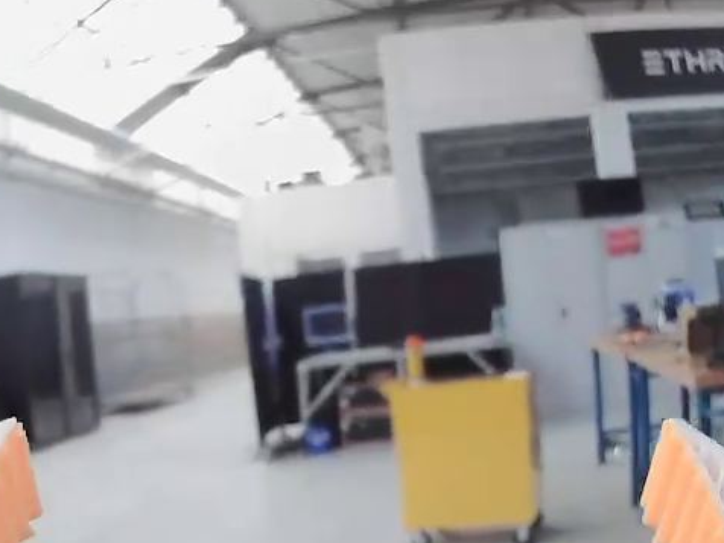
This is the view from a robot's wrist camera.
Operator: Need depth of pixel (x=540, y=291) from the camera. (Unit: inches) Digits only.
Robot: 214.4
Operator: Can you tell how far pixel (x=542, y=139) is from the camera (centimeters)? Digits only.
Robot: 570.6
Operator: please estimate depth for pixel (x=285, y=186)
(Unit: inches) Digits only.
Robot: 277.3
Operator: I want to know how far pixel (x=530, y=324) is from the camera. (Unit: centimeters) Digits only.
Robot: 545.7
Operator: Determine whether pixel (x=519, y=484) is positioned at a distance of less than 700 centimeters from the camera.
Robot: Yes
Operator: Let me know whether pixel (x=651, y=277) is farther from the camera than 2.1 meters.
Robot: Yes
